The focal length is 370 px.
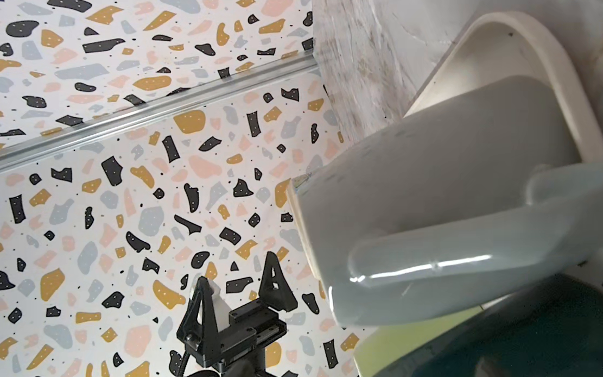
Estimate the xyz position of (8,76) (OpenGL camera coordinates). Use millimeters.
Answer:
(-438, 163, -641)

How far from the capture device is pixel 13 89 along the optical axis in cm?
67.5

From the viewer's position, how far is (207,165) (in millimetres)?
858

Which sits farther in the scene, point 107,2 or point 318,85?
point 318,85

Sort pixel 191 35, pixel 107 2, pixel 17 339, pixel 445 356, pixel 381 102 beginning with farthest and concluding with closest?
pixel 17 339 > pixel 191 35 > pixel 107 2 > pixel 381 102 > pixel 445 356

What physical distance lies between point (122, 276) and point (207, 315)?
476 mm

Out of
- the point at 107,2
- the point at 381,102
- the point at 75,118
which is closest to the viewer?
the point at 381,102

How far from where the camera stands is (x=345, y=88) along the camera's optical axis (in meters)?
0.55

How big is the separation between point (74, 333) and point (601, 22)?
995 millimetres

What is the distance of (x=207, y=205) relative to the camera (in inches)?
33.63

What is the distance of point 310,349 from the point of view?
813mm

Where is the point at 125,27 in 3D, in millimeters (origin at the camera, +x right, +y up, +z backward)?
(-260, 232, -603)

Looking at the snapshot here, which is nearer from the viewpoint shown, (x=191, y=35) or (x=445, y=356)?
(x=445, y=356)

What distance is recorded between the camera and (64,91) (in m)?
0.72

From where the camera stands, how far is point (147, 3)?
56.4 cm

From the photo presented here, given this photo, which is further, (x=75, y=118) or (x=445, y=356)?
(x=75, y=118)

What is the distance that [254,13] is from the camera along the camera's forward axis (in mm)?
649

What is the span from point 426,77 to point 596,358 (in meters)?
0.18

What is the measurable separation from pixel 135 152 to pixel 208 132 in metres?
0.15

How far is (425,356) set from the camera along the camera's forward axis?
0.15 m

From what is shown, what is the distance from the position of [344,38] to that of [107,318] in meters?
0.74

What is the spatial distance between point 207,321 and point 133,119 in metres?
0.54

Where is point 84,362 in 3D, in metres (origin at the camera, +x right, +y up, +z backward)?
(-0.431, -0.330, -0.857)
